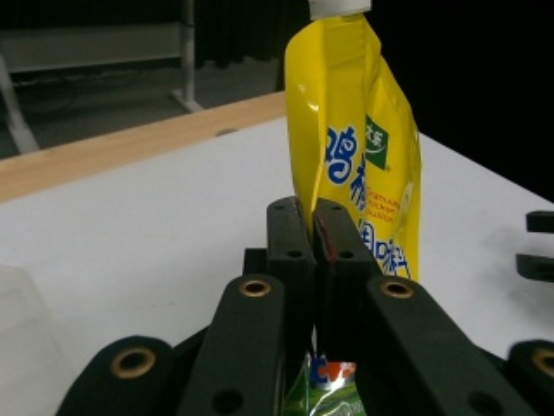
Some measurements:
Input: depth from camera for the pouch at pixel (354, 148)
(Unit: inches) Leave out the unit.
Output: 5.2
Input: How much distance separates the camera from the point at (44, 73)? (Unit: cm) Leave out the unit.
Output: 140.4
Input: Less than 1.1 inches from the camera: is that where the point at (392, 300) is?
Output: no
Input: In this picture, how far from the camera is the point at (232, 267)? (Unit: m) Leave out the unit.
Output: 0.323
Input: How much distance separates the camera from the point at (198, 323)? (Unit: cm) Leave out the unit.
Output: 27.9
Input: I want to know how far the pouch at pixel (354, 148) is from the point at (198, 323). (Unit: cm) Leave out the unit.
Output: 20.0
